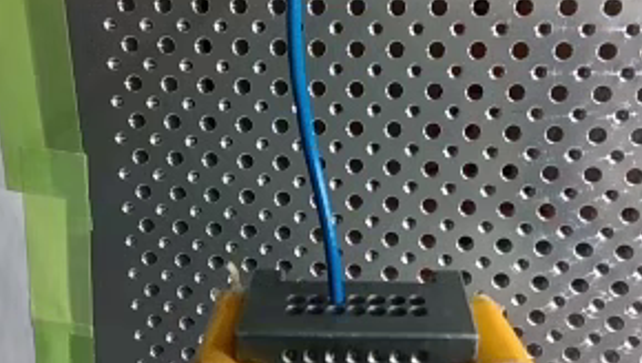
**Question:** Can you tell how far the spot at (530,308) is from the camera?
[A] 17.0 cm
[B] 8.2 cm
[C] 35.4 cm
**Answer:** [C] 35.4 cm

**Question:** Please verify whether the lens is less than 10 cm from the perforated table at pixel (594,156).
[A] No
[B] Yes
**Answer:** [A] No

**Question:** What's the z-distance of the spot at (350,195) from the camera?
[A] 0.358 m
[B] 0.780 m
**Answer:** [A] 0.358 m

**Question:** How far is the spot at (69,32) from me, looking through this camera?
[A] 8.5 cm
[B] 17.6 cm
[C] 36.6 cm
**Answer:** [C] 36.6 cm

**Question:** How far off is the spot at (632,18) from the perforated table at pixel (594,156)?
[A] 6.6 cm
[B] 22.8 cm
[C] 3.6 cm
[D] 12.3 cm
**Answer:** [A] 6.6 cm

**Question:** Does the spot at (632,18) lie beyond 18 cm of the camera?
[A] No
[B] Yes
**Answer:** [B] Yes

